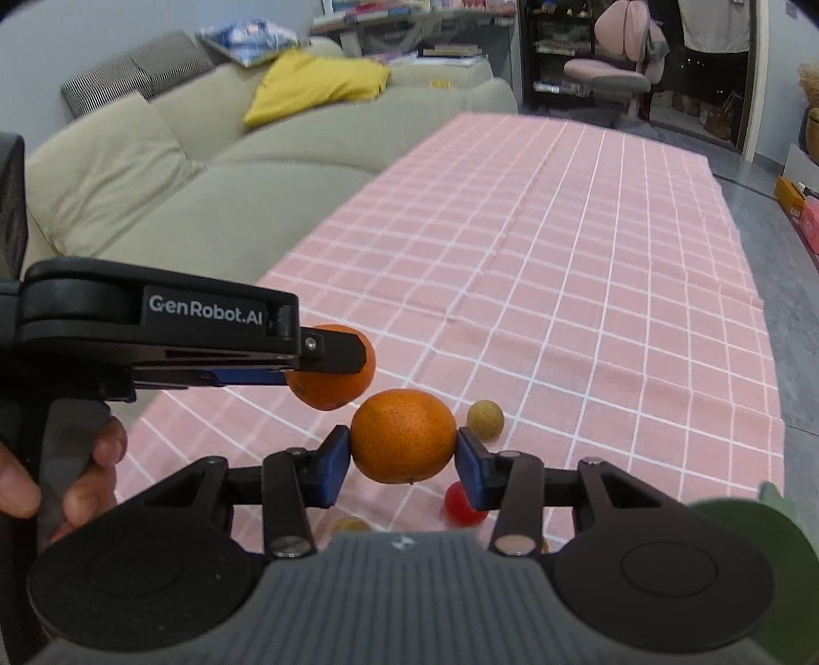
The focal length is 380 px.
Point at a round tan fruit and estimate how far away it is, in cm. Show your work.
Location: (485, 420)
Edges: (470, 405), (500, 433)
Span in the image = √((500 − 470)² + (433 − 405)²) = 41 px
Actual span ≈ 2.9 cm
Distance from the camera = focal length × actual span / span in the image = 380 × 2.9 / 41 = 26.9 cm
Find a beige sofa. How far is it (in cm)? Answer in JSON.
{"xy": [205, 169], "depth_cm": 81.7}
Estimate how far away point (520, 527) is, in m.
0.063
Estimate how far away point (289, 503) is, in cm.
7.2
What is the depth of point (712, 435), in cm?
22.7
